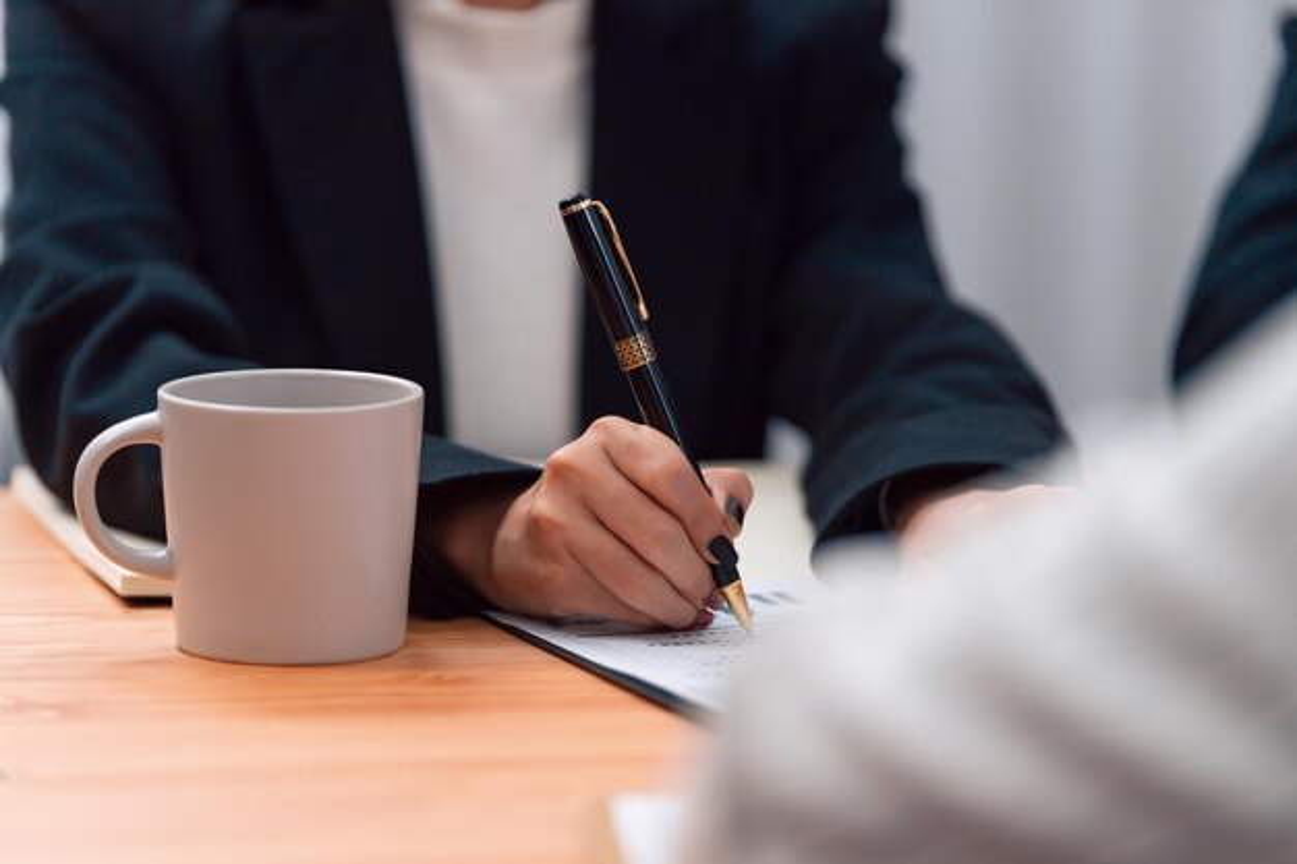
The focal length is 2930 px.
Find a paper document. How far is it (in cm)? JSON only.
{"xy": [672, 651], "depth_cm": 91.1}
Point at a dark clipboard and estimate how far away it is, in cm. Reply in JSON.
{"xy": [616, 676], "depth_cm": 88.1}
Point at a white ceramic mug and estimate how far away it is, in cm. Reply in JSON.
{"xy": [276, 510], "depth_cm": 87.8}
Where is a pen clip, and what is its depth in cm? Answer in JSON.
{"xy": [622, 257], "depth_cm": 95.9}
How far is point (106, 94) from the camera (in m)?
1.251
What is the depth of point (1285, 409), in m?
0.513
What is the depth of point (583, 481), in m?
0.949
